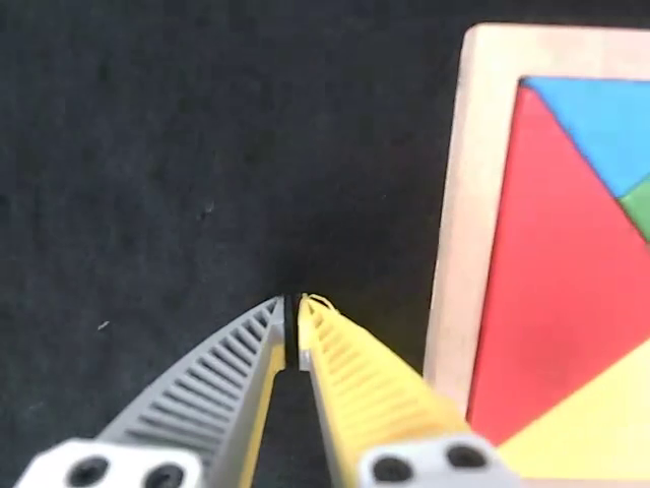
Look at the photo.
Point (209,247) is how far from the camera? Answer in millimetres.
115 millimetres
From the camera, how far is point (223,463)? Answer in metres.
0.078 metres
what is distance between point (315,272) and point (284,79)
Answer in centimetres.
4.7 centimetres
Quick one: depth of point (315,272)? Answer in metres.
0.117 metres
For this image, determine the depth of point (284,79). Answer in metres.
0.105 metres
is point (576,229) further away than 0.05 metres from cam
yep
